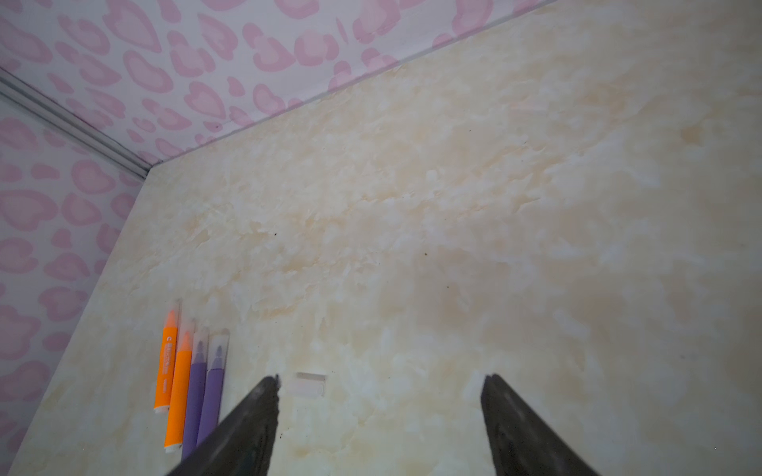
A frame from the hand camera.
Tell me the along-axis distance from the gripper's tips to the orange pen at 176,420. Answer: About 11.5 centimeters
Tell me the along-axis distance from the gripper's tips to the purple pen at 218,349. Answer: About 16.7 centimeters
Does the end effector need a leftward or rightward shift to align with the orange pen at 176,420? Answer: Left
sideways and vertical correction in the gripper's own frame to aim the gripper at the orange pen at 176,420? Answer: Left by 22.6 centimeters and down by 21.2 centimeters
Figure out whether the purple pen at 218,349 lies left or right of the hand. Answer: Left
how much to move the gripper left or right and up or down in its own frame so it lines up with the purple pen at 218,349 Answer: Left by 19.4 centimeters and down by 16.6 centimeters
